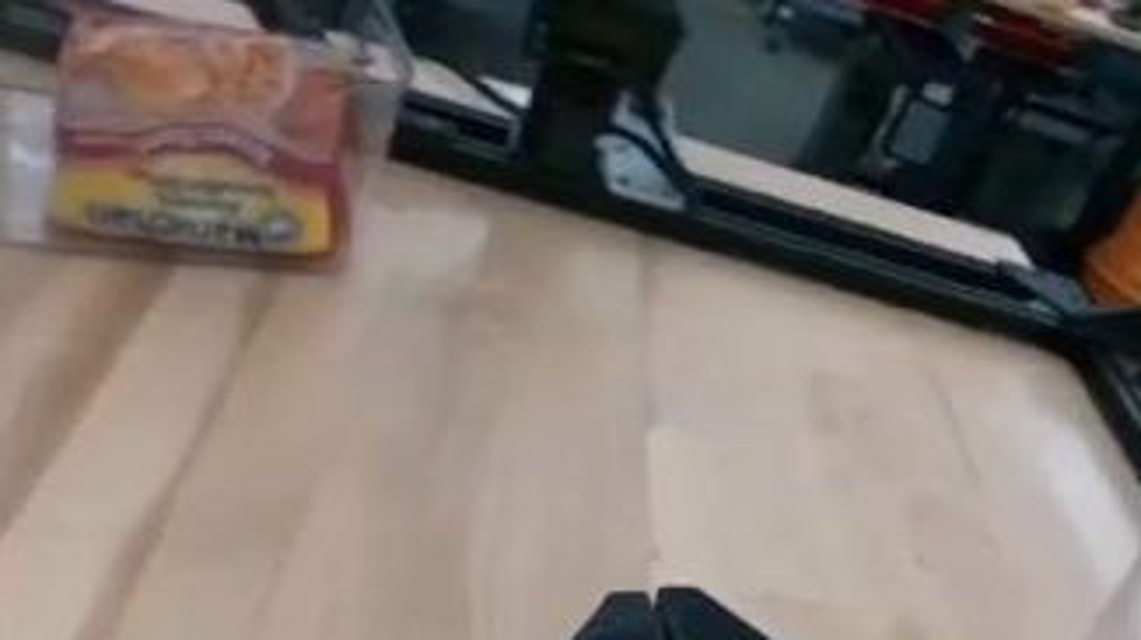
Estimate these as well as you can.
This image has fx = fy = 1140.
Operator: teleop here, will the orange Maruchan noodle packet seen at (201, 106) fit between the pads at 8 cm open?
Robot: no
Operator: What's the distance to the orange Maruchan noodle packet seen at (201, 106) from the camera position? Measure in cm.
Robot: 48.2 cm
